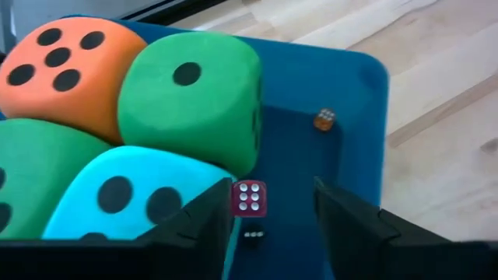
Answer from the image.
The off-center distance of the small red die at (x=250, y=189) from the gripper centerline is 0.011 m to the left.
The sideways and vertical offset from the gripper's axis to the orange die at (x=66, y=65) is 0.123 m to the left and 0.047 m up.
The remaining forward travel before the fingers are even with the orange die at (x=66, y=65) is 0.062 m.
